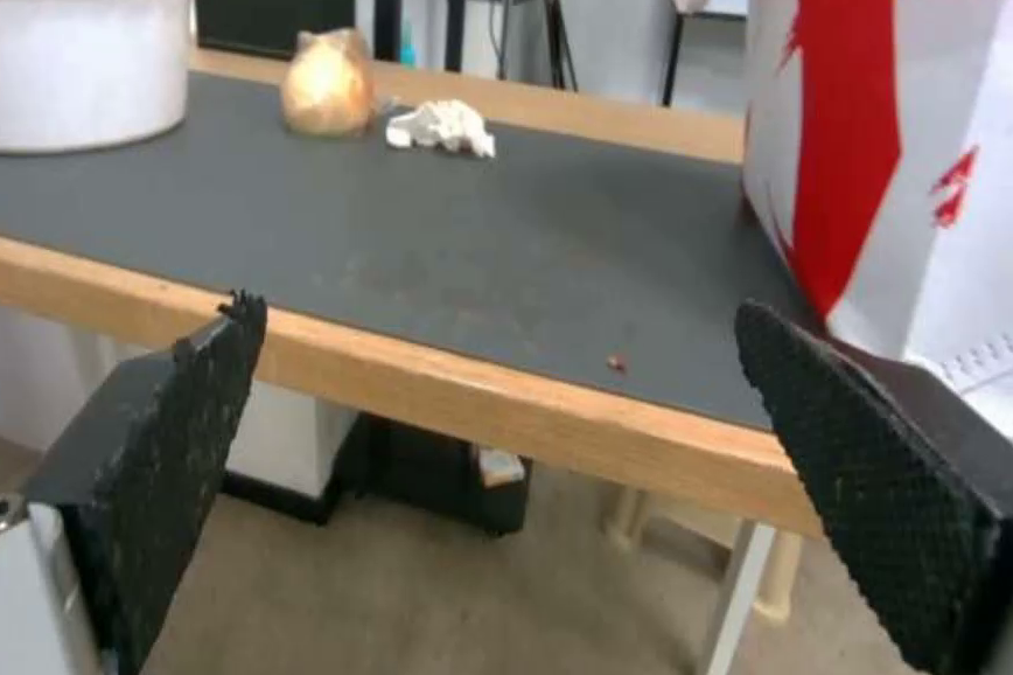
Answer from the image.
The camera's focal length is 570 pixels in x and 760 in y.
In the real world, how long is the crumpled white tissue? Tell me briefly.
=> 0.088 m end to end.
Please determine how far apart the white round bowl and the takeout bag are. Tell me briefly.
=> 0.484 m or so.
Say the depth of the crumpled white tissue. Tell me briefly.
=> Looks like 0.500 m.
